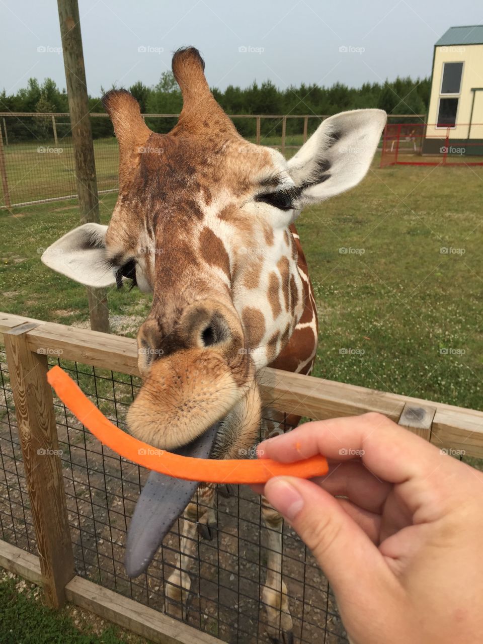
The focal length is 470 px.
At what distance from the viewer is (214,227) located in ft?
6.95

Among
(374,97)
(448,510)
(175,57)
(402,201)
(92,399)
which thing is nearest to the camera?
(448,510)

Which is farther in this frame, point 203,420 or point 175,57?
point 175,57

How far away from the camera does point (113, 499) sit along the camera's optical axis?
4.24 m

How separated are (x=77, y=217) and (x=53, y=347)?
1348cm

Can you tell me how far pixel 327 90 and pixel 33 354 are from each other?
44.1 meters

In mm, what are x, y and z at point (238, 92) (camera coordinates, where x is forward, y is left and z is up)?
(31906, 186, 15408)

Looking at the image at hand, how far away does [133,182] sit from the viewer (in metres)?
2.39

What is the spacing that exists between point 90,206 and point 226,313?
484 cm

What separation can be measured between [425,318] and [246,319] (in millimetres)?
6245

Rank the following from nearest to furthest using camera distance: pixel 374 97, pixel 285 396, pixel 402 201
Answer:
pixel 285 396, pixel 402 201, pixel 374 97

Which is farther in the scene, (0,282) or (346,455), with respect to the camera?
(0,282)

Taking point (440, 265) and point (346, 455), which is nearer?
point (346, 455)

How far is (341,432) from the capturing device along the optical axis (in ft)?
4.08

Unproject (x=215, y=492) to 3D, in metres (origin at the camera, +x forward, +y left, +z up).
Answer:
(4.32, 0.24, -1.56)

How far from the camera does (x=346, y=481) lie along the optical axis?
145 cm

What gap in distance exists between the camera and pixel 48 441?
301 centimetres

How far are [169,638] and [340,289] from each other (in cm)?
699

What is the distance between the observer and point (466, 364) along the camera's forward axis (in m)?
6.35

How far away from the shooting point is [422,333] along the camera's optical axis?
7.16m

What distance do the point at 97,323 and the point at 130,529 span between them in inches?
215

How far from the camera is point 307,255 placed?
435 inches

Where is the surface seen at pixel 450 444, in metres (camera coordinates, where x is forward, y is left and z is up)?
(1.76, -0.78, -0.45)
